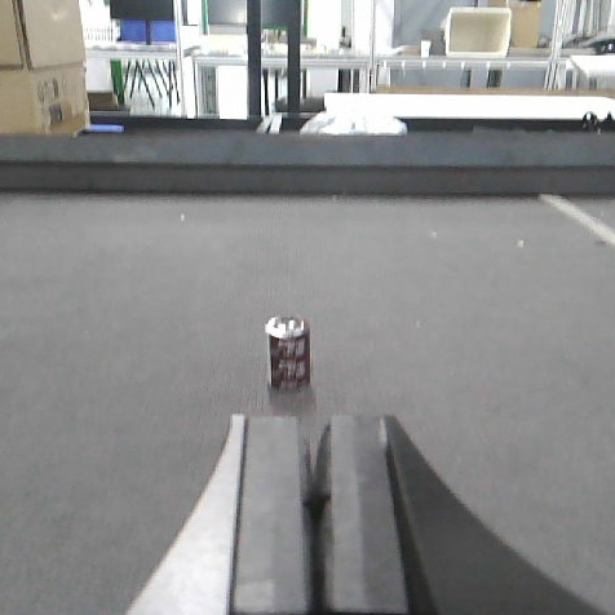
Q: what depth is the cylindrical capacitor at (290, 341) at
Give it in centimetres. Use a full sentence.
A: The cylindrical capacitor at (290, 341) appears at a camera distance of 42.7 cm.
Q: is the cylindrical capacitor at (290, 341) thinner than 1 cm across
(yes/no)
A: No.
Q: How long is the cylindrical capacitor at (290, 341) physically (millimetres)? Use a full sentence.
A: The true length of the cylindrical capacitor at (290, 341), not its pixel size, is 50 mm.
